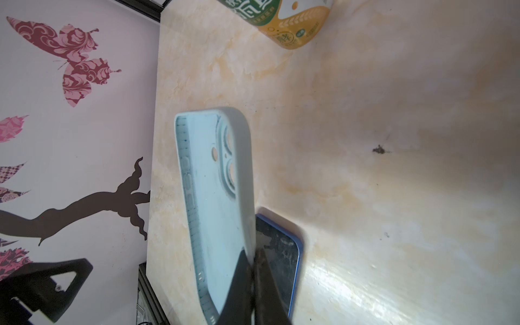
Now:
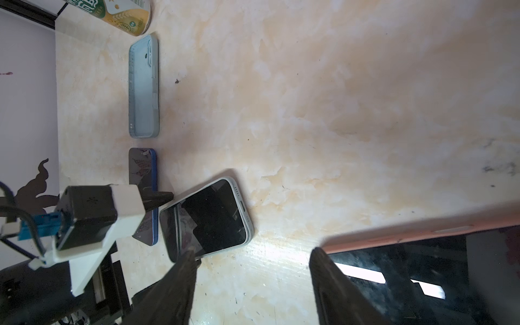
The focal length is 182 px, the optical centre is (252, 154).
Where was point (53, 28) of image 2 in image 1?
[158, 20]
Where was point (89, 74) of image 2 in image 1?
[196, 84]
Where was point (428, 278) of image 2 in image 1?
out of view
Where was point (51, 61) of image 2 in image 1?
[152, 57]
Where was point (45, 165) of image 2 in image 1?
[139, 163]
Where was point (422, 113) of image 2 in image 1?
out of view
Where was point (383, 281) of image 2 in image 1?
out of view
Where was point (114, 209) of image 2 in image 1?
out of view
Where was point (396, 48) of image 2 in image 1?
out of view
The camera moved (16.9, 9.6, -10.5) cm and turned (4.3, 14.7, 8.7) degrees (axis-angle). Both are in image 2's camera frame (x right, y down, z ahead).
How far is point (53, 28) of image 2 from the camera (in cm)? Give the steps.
Same point in image 1: (158, 20)
Lens distortion: small, but non-square pixels can throw off triangulation
Depth ≈ 56.9 cm
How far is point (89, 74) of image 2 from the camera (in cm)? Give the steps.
Same point in image 1: (196, 84)
Lens distortion: small, but non-square pixels can throw off triangulation
Depth ≈ 41.9 cm
